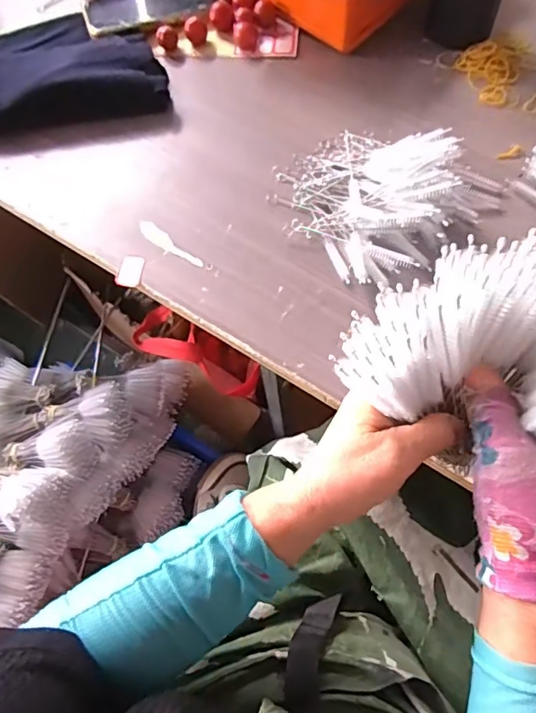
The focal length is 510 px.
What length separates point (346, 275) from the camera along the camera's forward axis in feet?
1.617

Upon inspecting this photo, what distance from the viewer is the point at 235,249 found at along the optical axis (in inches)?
20.53

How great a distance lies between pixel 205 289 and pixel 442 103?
1.149 ft

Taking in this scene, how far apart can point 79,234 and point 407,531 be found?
444 mm

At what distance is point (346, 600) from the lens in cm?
44.1

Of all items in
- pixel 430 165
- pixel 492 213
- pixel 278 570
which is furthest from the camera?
pixel 492 213

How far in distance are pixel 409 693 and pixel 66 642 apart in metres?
0.250

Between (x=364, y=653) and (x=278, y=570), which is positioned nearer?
(x=278, y=570)

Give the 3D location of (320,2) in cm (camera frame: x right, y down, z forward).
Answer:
(6.3, -40.9, 62.9)

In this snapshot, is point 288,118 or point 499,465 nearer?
point 499,465

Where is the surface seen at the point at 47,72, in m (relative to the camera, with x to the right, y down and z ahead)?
(-0.236, -0.302, 0.591)

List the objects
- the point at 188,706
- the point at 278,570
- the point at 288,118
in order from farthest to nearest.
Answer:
the point at 288,118, the point at 278,570, the point at 188,706

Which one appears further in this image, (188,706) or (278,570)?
(278,570)

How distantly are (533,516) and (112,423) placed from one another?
25.12 inches

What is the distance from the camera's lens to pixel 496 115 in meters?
0.579

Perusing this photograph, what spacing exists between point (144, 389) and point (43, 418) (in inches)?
6.20

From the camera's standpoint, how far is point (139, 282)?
0.514 metres

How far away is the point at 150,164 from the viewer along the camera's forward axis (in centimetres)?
57.0

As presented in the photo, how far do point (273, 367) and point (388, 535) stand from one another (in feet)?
0.635

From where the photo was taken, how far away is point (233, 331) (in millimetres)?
487

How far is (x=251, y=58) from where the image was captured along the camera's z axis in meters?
0.635

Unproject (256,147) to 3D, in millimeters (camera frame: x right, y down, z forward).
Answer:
(-11, -226, 581)

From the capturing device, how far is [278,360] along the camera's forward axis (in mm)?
470
